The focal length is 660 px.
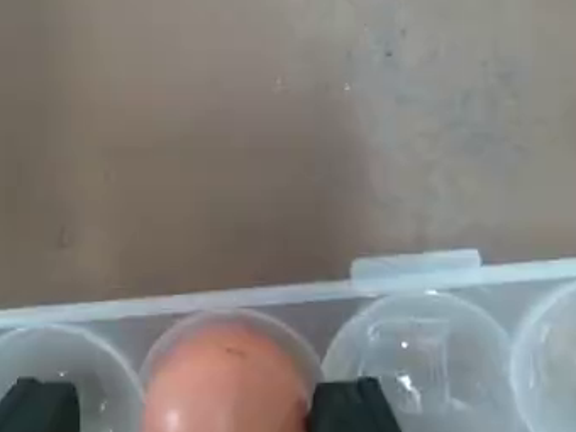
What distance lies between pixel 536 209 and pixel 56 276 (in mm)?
140

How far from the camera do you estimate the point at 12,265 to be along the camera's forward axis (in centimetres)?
19.3

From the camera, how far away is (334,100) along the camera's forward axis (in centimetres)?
18.8

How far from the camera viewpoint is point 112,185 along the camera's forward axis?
0.190 m

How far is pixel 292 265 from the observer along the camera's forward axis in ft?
0.630

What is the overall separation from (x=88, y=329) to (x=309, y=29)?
102 mm

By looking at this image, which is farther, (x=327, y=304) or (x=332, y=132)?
(x=332, y=132)

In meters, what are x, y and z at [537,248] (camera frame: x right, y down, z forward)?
(0.070, 0.009, 0.191)

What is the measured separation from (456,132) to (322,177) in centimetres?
4.0

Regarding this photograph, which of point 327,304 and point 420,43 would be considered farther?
point 420,43

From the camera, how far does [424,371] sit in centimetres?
17.9

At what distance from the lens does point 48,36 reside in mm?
187

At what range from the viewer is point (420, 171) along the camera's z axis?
0.189 m

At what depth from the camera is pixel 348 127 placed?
0.618 feet

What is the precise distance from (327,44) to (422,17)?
27 mm

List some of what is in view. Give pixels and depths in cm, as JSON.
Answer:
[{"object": "orange-brown egg", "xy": [226, 420], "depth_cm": 14.6}]

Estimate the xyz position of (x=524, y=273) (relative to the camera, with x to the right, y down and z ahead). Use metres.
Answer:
(0.055, 0.013, 0.157)

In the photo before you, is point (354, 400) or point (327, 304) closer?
point (354, 400)
